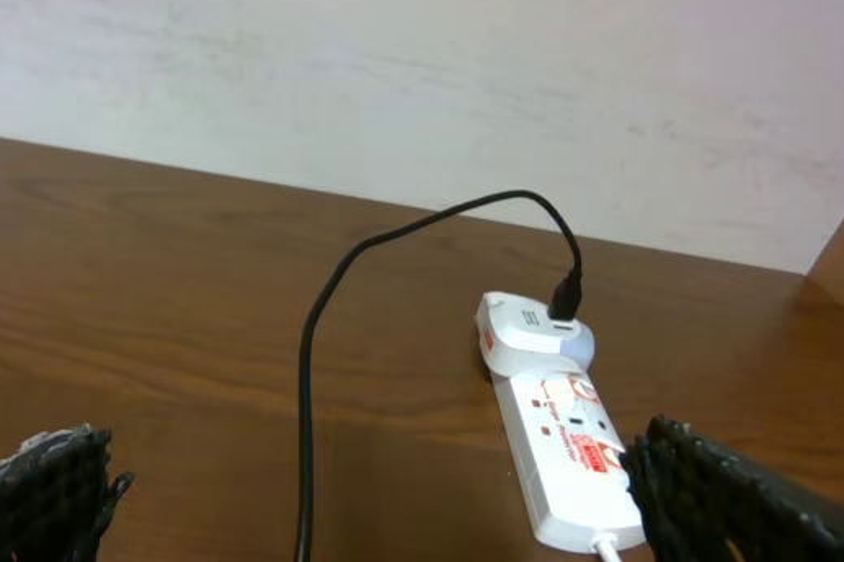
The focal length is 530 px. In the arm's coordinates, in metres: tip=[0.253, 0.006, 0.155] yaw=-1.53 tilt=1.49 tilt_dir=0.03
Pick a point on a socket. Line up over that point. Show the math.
Socket: at (572, 454)
Spot straight below the gripper: below the image
Gap right in the image ≈ 0.139 m
Gap up in the image ≈ 0.143 m
Image right, in the arm's axes = (cos(yaw), sin(yaw)) = (cos(-1.53), sin(-1.53)) = (0.041, -0.999)
Image up, in the arm's axes = (-sin(yaw), cos(yaw)) = (0.999, 0.041)
Move = gap right × image right + gap up × image up = 0.139 × (0.041, -0.999) + 0.143 × (0.999, 0.041) = (0.149, -0.133) m
Target = tip + move = (0.253, 0.006) + (0.149, -0.133) = (0.402, -0.127) m
Length of the move = √(0.149² + (-0.133)²) = 0.200 m
Lined up to begin with (within 0.02 m)? 0.200 ≥ 0.02, so no
